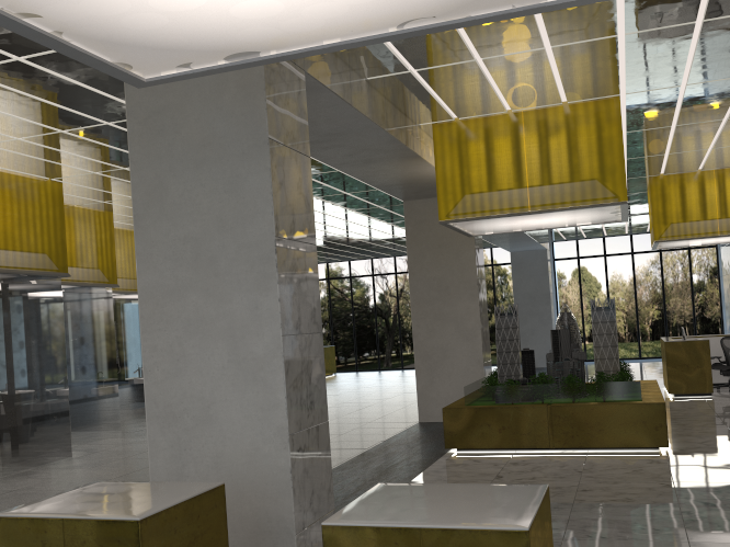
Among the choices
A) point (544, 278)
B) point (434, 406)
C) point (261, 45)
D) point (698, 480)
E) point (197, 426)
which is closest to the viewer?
point (261, 45)

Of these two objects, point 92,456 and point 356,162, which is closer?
point 356,162

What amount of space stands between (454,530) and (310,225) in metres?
5.36

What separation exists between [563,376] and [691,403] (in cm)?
691

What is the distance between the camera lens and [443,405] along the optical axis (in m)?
22.9

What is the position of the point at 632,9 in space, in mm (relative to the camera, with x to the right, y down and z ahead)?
(3068, -3066, 11732)

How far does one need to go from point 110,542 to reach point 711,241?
81.3ft

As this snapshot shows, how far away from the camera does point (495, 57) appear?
43.3 ft

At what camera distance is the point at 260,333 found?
9443 millimetres

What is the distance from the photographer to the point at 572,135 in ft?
54.2

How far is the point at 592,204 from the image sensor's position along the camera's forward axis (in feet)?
53.8

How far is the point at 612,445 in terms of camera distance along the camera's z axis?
16522 millimetres

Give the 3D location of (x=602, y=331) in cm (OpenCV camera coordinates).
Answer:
(451, 115, 1908)

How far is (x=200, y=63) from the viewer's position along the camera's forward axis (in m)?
5.95

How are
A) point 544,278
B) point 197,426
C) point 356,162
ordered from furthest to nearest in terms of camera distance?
point 544,278, point 356,162, point 197,426

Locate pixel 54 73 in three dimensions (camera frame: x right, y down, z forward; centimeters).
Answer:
(-399, -259, 1175)

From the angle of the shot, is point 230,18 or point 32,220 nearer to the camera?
point 230,18

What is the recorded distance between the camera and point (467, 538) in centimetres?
579

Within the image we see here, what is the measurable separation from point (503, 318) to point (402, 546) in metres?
13.8

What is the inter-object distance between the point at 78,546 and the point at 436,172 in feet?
38.5

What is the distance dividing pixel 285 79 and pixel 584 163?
7712mm

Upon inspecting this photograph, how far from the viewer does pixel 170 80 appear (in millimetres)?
6193

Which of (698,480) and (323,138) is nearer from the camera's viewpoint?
(698,480)
